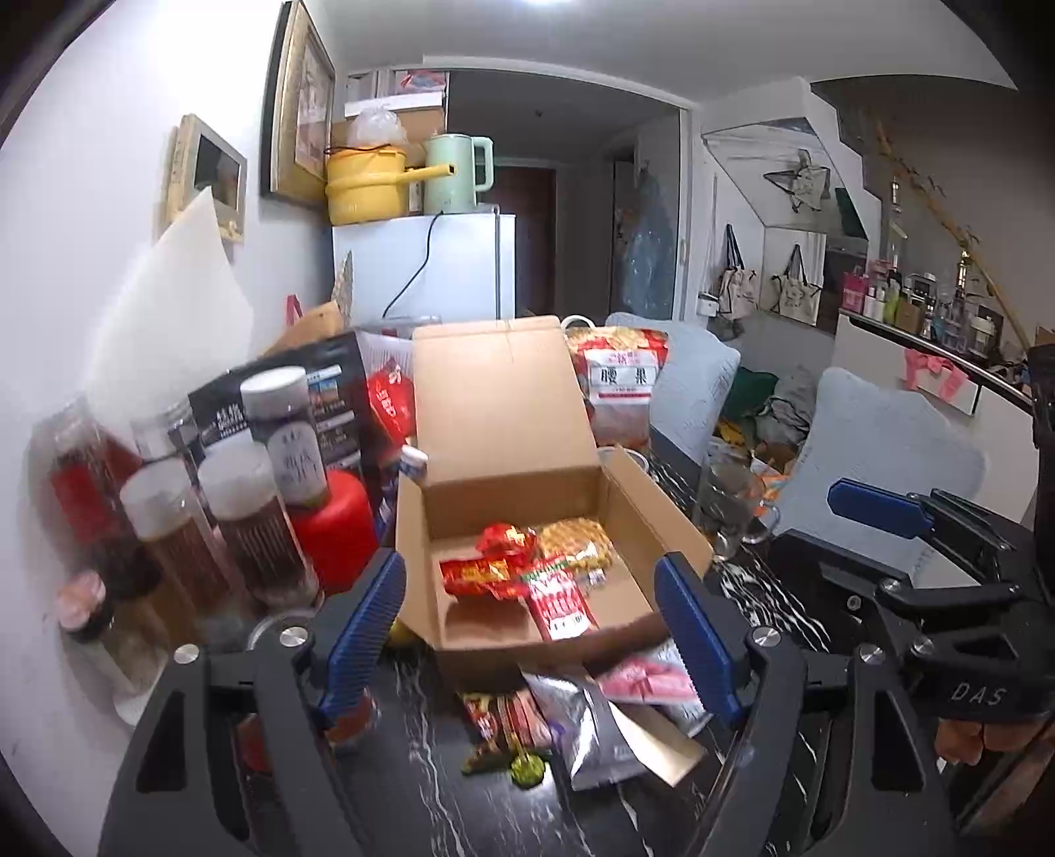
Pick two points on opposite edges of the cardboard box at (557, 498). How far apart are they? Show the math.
Actual size ≈ 27.8 cm
Edge pixels: (397, 512), (661, 490)
Size in pixels = √((661 − 397)² + (512 − 490)²) = 265 px
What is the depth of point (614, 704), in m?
0.278
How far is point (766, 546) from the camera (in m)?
0.497
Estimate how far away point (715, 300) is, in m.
1.929
